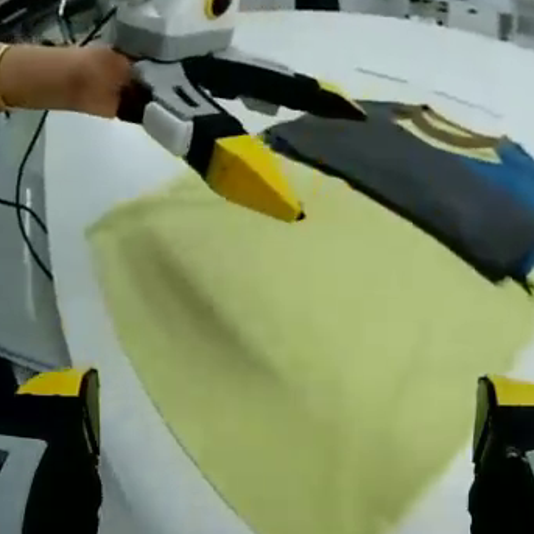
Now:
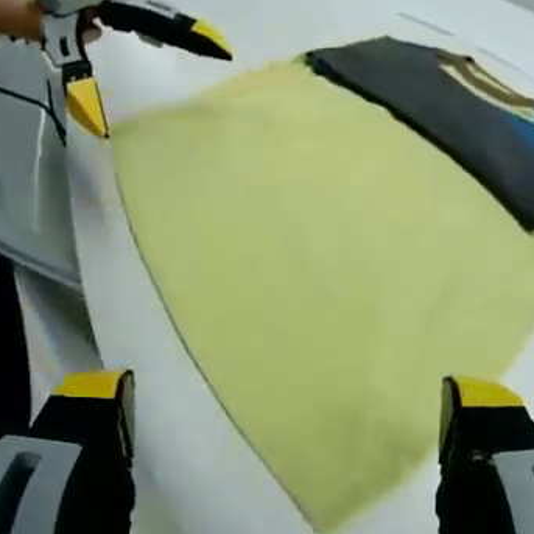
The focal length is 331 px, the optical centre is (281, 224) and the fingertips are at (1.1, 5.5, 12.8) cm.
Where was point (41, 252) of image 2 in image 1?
[37, 351]
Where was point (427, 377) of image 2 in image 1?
[402, 441]
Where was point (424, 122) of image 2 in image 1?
[380, 187]
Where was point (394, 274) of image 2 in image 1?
[360, 350]
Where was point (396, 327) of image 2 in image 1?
[366, 400]
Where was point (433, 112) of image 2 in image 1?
[390, 175]
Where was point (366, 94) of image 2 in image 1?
[323, 166]
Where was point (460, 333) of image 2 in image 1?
[430, 397]
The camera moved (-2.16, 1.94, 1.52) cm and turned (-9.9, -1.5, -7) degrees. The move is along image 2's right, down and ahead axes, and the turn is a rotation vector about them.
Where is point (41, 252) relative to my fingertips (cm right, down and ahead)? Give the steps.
Same point in image 1: (37, 351)
Lens distortion: too large to triangulate
Depth by eye ≈ 19.5 cm
Right of the camera ≈ -17.6 cm
Down from the camera ≈ 2.0 cm
From the fingertips = (right, down, depth) - fingertips = (-17.6, 2.0, 19.5) - (1.1, 5.5, 12.8) = (-18.7, -3.5, 6.7) cm
Between the fingers? no
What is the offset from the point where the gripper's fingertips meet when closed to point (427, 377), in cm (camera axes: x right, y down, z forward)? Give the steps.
Same point in image 1: (402, 441)
Lens distortion: too large to triangulate
Depth by eye ≈ 14.3 cm
Right of the camera ≈ 7.3 cm
Down from the camera ≈ 7.7 cm
From the fingertips = (right, down, depth) - fingertips = (7.3, 7.7, 14.3) - (1.1, 5.5, 12.8) = (6.2, 2.2, 1.5) cm
Between the fingers? no
